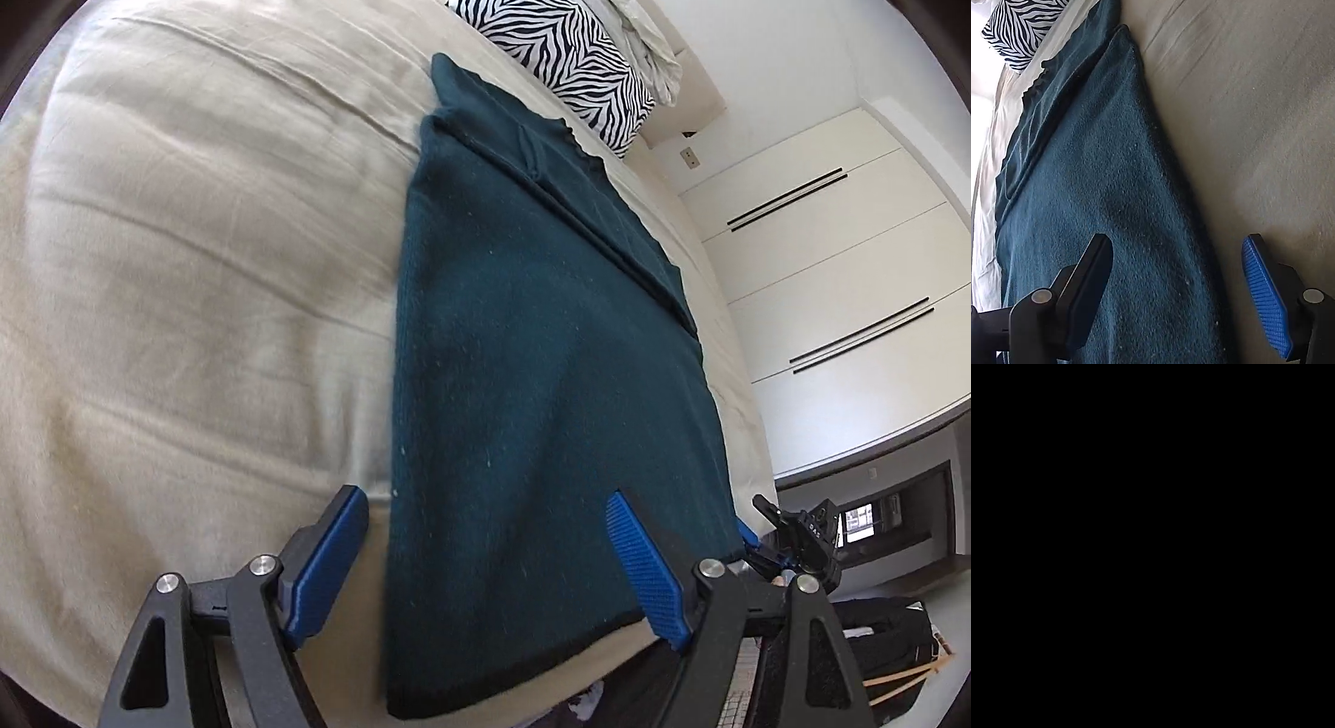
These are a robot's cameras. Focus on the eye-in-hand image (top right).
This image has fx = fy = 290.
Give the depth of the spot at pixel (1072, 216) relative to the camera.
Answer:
Its depth is about 10.7 inches.
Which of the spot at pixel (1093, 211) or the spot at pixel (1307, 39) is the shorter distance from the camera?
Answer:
The spot at pixel (1307, 39) is the nearer one.
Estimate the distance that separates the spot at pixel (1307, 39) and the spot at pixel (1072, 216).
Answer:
Close to 9.7 inches.
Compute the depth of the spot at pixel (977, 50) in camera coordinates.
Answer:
75.9 inches, roughly.
